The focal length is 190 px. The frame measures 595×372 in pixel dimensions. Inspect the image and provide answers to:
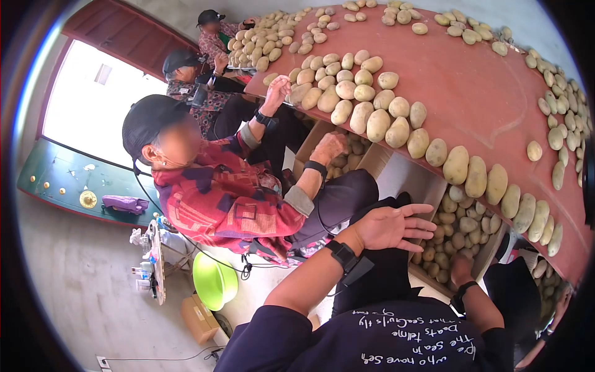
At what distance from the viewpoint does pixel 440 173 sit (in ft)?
1.297

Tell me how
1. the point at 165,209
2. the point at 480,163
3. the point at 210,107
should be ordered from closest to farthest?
the point at 480,163, the point at 165,209, the point at 210,107

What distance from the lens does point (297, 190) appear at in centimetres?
48.4

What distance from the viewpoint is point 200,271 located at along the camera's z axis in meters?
1.204

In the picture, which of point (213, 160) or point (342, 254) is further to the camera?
point (213, 160)

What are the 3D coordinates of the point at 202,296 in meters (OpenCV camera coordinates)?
(-0.783, 0.855, 1.068)

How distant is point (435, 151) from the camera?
0.372m

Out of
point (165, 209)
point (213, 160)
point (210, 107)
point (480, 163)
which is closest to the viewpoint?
point (480, 163)

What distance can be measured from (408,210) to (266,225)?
1.048ft

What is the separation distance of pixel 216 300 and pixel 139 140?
127.9 centimetres

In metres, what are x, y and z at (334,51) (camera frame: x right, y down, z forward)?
(0.109, -0.531, 0.641)

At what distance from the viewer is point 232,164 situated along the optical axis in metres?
0.595

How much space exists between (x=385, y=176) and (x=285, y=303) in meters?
0.730

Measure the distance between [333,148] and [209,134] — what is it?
0.766 meters

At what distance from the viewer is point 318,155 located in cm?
53.4

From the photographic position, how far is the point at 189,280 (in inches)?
54.13

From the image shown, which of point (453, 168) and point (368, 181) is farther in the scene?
point (368, 181)

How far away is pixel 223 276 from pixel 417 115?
1272 millimetres

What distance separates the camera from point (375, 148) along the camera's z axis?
66.6cm

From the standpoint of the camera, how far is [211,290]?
1.132 metres

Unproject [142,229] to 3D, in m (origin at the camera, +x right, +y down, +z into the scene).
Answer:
(-1.613, 0.465, 1.298)

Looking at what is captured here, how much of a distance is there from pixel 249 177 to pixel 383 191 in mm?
601
